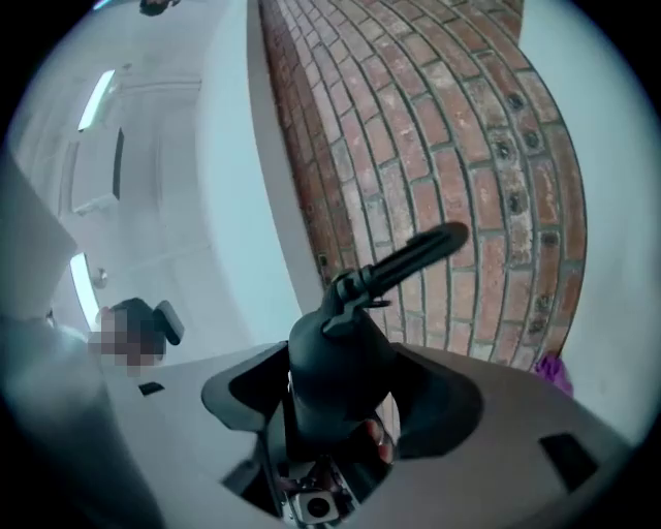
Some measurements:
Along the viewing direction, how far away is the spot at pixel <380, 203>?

34.2 centimeters

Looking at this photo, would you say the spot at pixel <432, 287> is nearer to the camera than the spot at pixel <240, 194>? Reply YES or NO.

YES

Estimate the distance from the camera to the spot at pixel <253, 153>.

37.7 centimeters

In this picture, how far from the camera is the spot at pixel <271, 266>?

49.9 centimeters

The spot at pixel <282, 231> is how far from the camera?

42.5 centimeters

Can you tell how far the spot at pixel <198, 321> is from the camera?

143.2 centimeters

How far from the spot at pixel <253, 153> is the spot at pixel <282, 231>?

26.5 centimeters

